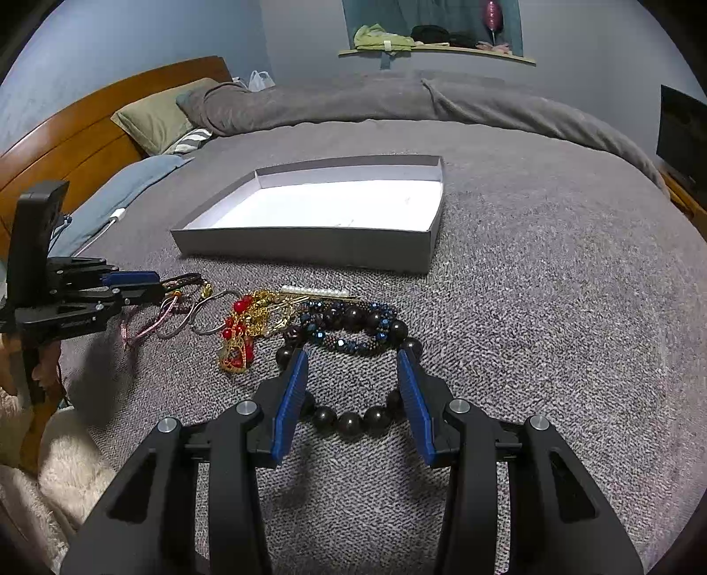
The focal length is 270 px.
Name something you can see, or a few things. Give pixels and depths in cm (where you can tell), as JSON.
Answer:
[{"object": "wooden headboard", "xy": [89, 128]}, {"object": "blue bead bracelet", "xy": [349, 339]}, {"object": "large dark bead bracelet", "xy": [349, 418]}, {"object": "pearl pin", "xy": [314, 290], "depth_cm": 19.9}]

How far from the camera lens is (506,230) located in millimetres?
224

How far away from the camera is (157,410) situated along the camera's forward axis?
0.148m

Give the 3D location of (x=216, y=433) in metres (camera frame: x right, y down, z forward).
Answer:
(-0.037, 0.040, 0.062)

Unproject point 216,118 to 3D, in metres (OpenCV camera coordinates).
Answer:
(-0.580, -0.745, 0.900)

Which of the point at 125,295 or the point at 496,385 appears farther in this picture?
the point at 125,295

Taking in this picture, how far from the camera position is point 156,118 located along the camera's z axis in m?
0.818

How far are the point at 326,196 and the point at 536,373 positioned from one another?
30.1 centimetres

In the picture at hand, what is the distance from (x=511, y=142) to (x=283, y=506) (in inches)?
26.61

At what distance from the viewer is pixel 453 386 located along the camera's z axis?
0.138 metres

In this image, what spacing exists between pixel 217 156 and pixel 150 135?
1.961ft

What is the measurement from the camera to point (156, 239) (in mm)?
357

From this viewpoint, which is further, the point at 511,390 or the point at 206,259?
the point at 206,259

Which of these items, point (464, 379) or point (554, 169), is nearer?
point (464, 379)

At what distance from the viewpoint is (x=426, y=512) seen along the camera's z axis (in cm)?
9.9

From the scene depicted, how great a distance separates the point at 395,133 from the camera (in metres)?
0.540

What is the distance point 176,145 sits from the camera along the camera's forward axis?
0.890 m

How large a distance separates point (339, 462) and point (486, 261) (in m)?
0.177
